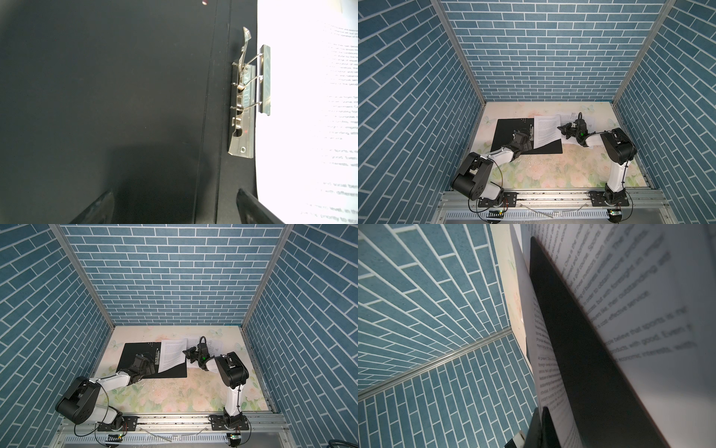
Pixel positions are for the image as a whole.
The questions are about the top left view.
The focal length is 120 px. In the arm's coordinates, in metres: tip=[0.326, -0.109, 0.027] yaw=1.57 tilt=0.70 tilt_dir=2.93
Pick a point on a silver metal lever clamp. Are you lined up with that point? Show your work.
Silver metal lever clamp: pixel (244, 108)
Going straight down, the gripper lands at: (169, 187)
Gap right in the image: about 0.078 m
Gap up in the image: about 0.070 m
Image right, in the arm's axes = (cos(yaw), sin(yaw)) = (cos(1.57), sin(1.57)) = (0.001, 1.000)
Image up, in the arm's axes = (-sin(yaw), cos(yaw)) = (-1.000, 0.001)
Move = gap right * image right + gap up * image up = 0.078 * (0.001, 1.000) + 0.070 * (-1.000, 0.001) = (-0.070, 0.078) m
New position = tip + move = (0.326, -0.109) + (-0.070, 0.078) = (0.256, -0.031) m
Length of the move = sqrt((-0.070)^2 + 0.078^2) = 0.105 m
Lined up (within 0.02 m)? 0.105 >= 0.02, so no
